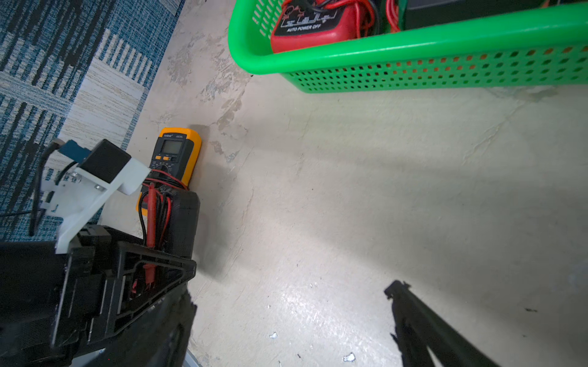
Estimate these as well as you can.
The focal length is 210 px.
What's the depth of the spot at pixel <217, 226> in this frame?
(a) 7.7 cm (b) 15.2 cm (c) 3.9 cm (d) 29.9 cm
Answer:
(d) 29.9 cm
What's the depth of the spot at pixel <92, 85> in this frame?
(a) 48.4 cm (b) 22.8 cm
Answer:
(a) 48.4 cm
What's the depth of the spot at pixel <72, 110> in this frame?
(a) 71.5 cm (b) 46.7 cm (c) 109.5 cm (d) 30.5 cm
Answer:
(b) 46.7 cm
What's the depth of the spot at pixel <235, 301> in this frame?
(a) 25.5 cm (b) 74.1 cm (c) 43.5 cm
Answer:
(a) 25.5 cm
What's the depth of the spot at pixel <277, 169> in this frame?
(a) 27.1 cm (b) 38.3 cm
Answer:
(a) 27.1 cm
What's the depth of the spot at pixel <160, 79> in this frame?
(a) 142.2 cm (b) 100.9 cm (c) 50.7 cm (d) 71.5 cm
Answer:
(c) 50.7 cm
